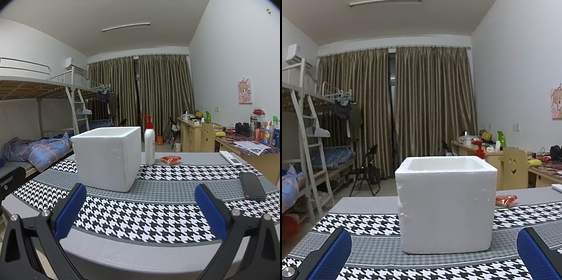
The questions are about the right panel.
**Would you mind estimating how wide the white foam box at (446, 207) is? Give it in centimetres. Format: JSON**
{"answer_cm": 16.8}

